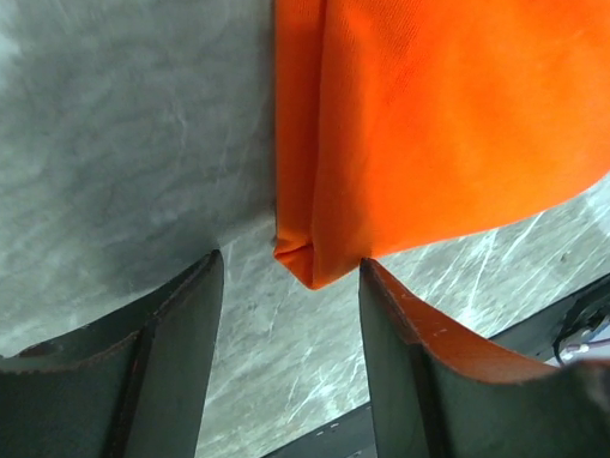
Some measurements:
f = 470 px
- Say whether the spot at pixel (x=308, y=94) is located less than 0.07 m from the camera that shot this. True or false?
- false
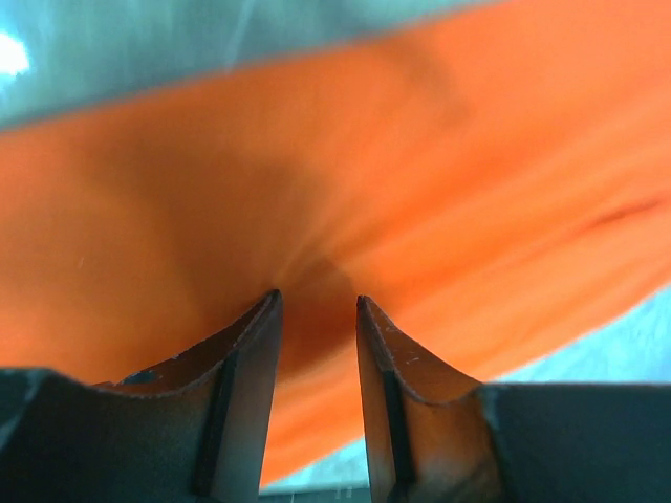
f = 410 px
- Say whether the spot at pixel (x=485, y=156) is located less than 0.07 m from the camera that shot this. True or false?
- false
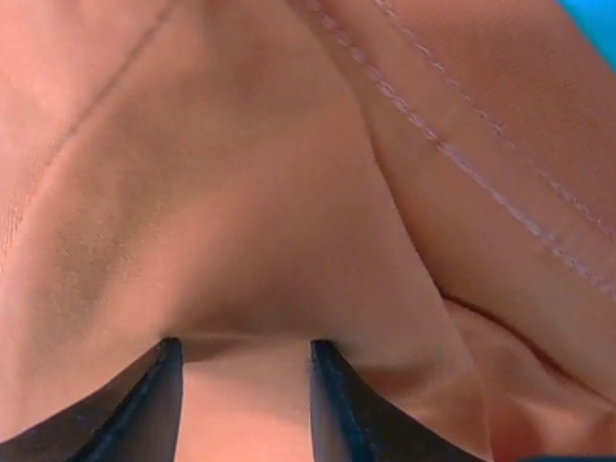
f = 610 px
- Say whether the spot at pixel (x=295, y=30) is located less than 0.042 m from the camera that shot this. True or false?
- false
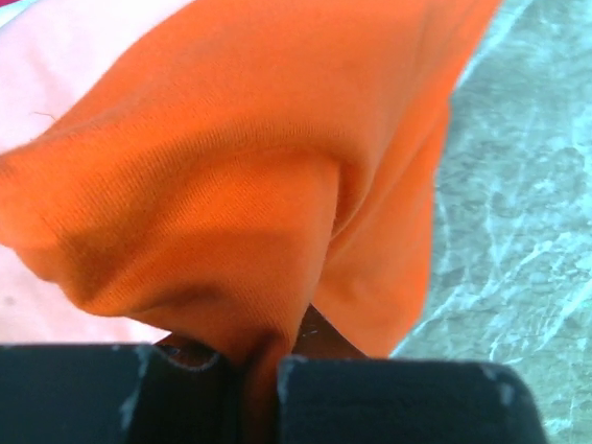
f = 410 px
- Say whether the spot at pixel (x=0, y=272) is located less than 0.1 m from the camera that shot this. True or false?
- false
